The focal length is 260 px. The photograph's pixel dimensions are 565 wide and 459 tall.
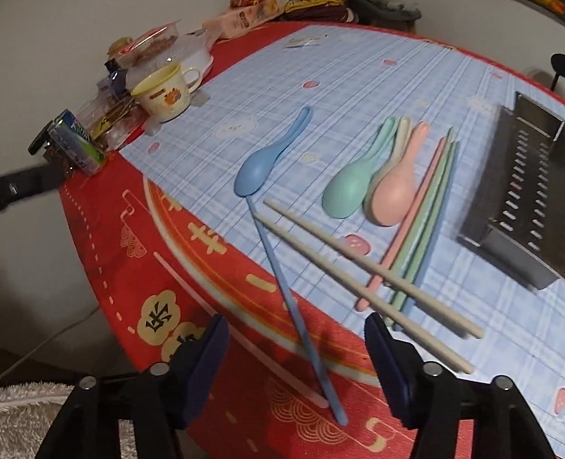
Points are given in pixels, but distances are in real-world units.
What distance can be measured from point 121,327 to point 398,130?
373 millimetres

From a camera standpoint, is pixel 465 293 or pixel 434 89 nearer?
pixel 465 293

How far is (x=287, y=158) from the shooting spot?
0.951 ft

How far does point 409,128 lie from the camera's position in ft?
0.854

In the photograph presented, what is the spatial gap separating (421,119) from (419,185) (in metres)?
0.116

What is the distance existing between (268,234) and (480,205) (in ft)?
0.689

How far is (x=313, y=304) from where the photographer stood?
0.199 meters

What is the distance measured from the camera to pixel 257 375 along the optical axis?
0.587 ft

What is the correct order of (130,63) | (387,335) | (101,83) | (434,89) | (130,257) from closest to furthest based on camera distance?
(387,335)
(130,257)
(434,89)
(130,63)
(101,83)

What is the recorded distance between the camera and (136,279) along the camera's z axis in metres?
0.257

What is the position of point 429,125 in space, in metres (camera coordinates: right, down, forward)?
(0.178, -0.131, 0.271)

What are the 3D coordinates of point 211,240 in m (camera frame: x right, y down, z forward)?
(-0.071, 0.010, 0.256)

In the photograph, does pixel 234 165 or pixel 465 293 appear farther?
pixel 234 165

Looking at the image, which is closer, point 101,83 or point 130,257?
point 130,257

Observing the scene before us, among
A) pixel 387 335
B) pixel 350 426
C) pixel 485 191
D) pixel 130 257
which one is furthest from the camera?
pixel 130 257

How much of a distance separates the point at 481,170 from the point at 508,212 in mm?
82

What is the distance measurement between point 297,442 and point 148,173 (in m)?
0.382

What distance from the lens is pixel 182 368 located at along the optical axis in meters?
0.073

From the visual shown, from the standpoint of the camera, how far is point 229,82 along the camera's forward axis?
0.449 metres

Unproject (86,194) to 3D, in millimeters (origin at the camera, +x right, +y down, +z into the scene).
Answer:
(-370, -72, 394)

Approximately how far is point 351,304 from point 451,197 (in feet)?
0.470

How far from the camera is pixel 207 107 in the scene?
0.413 metres

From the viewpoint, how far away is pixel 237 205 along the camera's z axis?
0.271 meters
